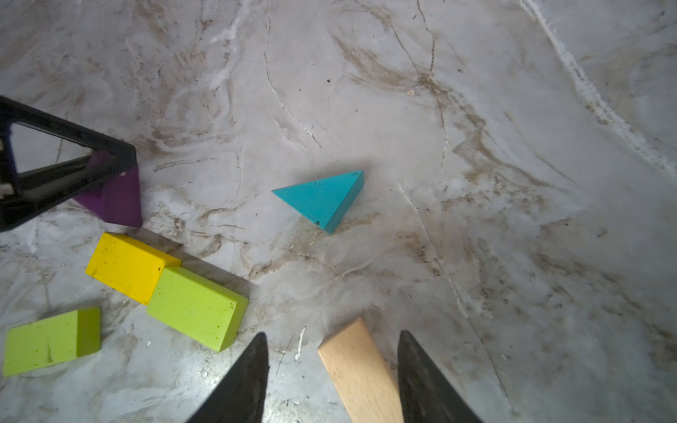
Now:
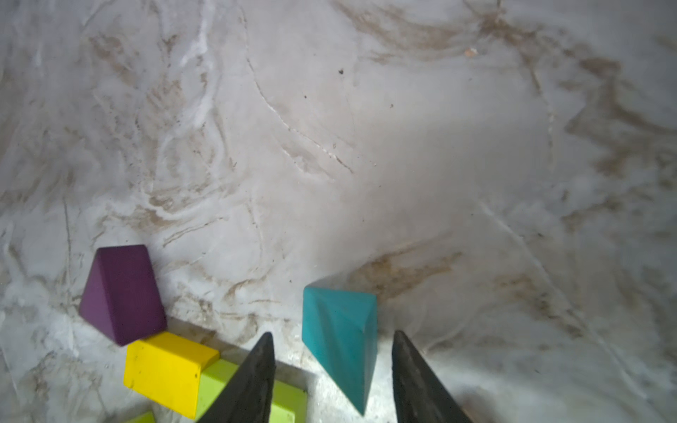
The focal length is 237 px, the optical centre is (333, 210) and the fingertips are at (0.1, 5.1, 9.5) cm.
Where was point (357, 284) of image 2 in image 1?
[306, 224]
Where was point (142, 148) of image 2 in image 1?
[158, 92]
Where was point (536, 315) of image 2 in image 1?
[416, 259]
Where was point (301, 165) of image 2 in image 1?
[285, 134]
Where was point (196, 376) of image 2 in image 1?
[159, 269]
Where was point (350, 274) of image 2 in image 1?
[302, 216]
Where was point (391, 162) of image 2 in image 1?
[348, 146]
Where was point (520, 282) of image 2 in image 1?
[411, 237]
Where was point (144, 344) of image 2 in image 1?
[117, 240]
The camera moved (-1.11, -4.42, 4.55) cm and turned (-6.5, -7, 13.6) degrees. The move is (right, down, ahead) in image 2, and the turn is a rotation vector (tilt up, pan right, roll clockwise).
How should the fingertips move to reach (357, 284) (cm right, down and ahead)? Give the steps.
Match in image 1: (306, 224)
Lens distortion: small
With the camera's turn undone = (306, 224) rotated by (6.5, 7, -13.6) degrees = (336, 200)
Parallax in y = 200 - 284 = -84 px
Pixels from centre = 200 - 210 = -10 px
Depth = (focal length · move down - pixels from centre · move ahead) / parallax = (237 · (-4.42) - (-10) · 4.55) / (-84) = (-1047.54 - (-45.5)) / (-84) = -1002.04 / (-84) = 11.9 cm
Right of the camera ≈ 1.2 cm
Down from the camera ≈ 3.5 cm
Offset = (right, down, depth) - fingertips = (1.2, 3.5, 11.9) - (0.1, 5.1, 9.5) = (1.1, -1.6, 2.4) cm
Between the fingers? no
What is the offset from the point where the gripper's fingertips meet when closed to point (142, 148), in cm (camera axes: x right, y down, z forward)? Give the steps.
Match in image 1: (158, 92)
Lens distortion: small, but non-square pixels can throw off triangulation
Depth by eye ≈ 17.6 cm
Right of the camera ≈ -14.2 cm
Down from the camera ≈ -4.3 cm
Offset = (right, down, depth) - fingertips = (-14.2, -4.3, 17.6) - (0.1, 5.1, 9.5) = (-14.3, -9.4, 8.1) cm
Between the fingers? no
